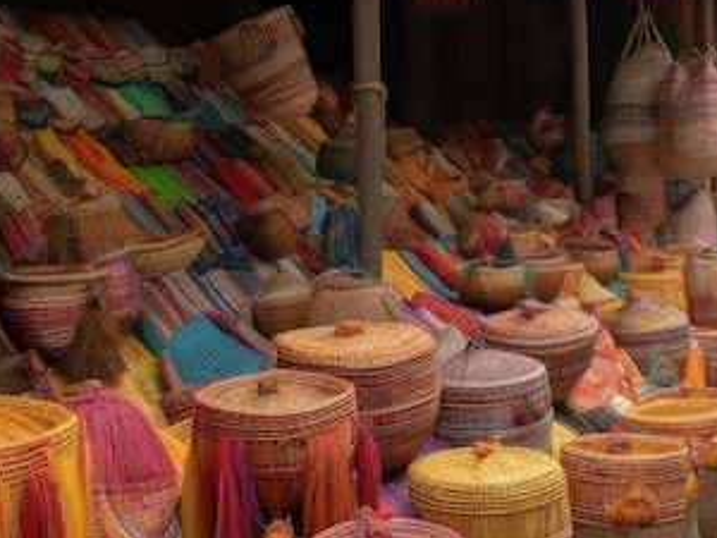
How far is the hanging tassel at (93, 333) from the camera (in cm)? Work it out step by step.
Opposite edges: (94, 292), (94, 382)
True span ~ 26.3 cm
Span in pixels = 382 - 292 = 90 px
Focal length ~ 1100 px
Distance = focal length * true span / span in pixels = 1100 * 26.3 / 90 = 321.4 cm
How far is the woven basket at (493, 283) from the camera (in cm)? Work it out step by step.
Opposite edges: (459, 286), (526, 286)
True span ~ 27.8 cm
Span in pixels = 526 - 459 = 67 px
Distance = focal length * true span / span in pixels = 1100 * 27.8 / 67 = 456.4 cm
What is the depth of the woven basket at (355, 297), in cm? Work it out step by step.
Opposite edges: (307, 308), (403, 304)
True span ~ 31.1 cm
Span in pixels = sqrt((403 - 307)**2 + (308 - 304)**2) = 96 px
Distance = focal length * true span / span in pixels = 1100 * 31.1 / 96 = 356.4 cm
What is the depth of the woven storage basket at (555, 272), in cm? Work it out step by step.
Opposite edges: (522, 262), (581, 262)
True span ~ 25.7 cm
Span in pixels = 581 - 522 = 59 px
Distance = focal length * true span / span in pixels = 1100 * 25.7 / 59 = 479.2 cm
